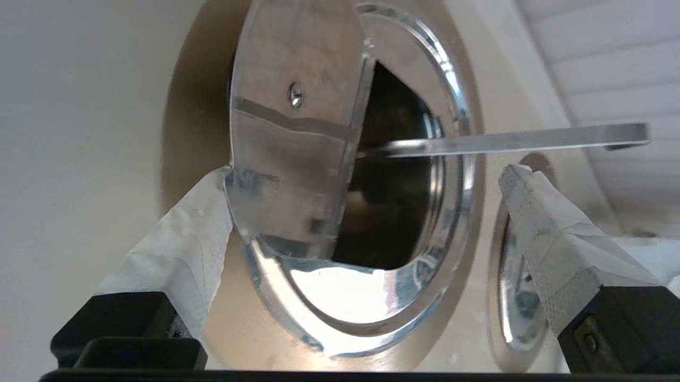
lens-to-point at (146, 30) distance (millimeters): 141
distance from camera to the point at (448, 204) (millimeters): 315
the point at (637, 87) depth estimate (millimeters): 410
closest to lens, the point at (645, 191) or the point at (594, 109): point at (594, 109)
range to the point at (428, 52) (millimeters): 281
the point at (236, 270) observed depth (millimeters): 171
